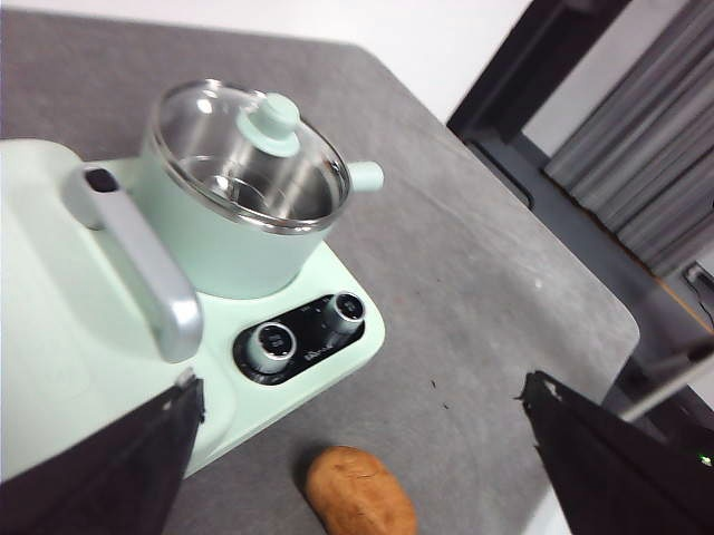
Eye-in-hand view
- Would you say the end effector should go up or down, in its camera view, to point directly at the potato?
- down
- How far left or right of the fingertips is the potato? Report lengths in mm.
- left by 5 millimetres
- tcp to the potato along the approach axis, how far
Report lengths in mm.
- 186 millimetres
